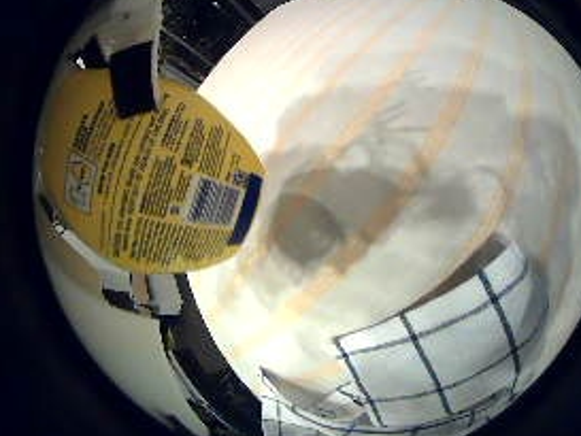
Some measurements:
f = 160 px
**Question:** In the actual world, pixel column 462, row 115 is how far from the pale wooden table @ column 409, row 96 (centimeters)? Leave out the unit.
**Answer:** 5.1

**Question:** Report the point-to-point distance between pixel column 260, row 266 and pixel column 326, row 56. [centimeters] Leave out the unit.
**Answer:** 28.4

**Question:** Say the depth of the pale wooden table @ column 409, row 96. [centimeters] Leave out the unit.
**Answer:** 8.6

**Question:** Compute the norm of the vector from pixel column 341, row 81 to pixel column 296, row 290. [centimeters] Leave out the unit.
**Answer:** 21.8

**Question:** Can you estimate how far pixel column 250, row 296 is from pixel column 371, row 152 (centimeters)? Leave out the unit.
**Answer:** 18.6

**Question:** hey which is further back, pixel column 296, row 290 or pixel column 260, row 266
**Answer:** pixel column 260, row 266

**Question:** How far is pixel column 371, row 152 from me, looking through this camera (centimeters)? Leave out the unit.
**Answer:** 10.8

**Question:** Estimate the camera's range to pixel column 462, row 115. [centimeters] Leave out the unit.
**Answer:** 5.9

